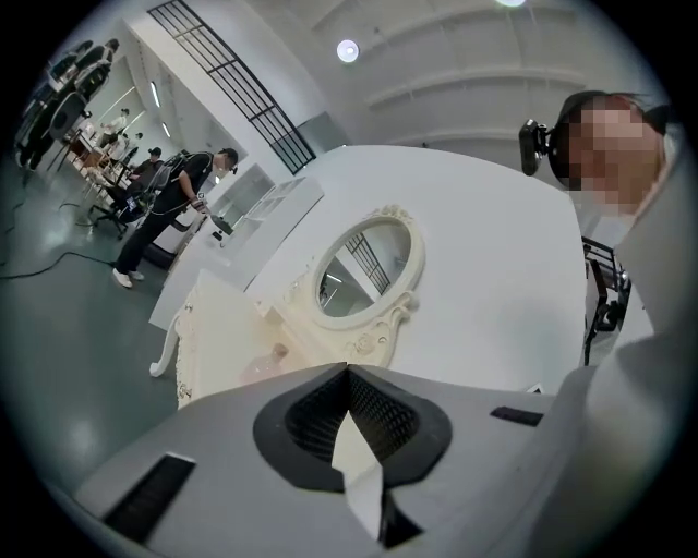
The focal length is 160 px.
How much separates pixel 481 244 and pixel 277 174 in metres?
3.609

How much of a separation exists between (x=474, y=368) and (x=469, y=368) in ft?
0.053

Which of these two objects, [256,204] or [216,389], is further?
[256,204]

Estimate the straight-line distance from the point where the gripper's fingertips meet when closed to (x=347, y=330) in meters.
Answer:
0.499

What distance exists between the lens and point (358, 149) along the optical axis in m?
2.048

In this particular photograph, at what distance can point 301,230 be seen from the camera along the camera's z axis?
4.465 ft

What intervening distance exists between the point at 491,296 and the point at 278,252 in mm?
1450

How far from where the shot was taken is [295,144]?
295.3 cm

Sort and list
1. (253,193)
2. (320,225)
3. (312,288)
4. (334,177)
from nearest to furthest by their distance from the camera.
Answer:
(312,288), (320,225), (334,177), (253,193)

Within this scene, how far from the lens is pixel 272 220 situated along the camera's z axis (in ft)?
4.252

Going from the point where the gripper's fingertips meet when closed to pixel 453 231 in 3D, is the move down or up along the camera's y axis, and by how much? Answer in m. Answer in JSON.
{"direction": "up", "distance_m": 0.265}

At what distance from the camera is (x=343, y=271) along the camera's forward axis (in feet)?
2.798

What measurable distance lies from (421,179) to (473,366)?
43.20 inches

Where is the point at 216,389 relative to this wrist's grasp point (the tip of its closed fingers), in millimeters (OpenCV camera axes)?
(-222, 126, 83)

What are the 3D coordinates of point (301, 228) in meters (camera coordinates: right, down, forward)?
(-0.416, -0.450, 1.382)

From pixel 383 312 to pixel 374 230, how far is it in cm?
50.1

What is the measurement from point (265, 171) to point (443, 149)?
4.353m

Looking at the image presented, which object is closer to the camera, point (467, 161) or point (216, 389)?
point (216, 389)

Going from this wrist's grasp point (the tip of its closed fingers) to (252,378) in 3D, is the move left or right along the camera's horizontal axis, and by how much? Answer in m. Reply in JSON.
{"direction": "left", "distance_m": 0.190}

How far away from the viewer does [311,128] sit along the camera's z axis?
3772 millimetres

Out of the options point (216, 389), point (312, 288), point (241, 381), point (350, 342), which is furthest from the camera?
point (312, 288)

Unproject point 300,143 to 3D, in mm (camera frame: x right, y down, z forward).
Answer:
(-1095, -3090, 3017)

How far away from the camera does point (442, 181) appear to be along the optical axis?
2.776 feet

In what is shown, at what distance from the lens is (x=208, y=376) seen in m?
0.205

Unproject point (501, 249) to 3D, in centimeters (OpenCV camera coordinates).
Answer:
(58.7, -11.7, 49.4)

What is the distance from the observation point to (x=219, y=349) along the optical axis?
0.967ft

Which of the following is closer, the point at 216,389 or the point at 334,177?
the point at 216,389
